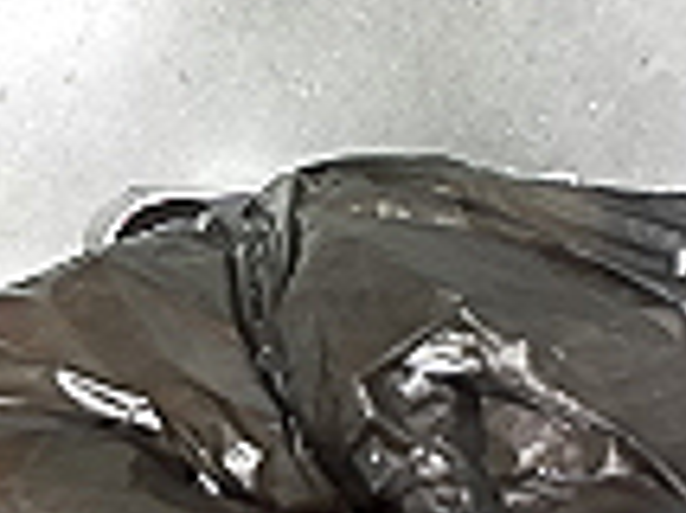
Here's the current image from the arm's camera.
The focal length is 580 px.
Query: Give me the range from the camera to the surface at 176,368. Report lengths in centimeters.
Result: 12.6 cm
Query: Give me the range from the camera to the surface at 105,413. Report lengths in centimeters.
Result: 12.1 cm
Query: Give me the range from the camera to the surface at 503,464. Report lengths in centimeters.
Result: 11.9 cm
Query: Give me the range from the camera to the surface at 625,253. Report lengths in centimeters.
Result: 14.2 cm
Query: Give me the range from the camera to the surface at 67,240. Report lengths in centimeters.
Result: 66.8 cm
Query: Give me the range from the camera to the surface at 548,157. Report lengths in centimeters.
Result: 88.4 cm
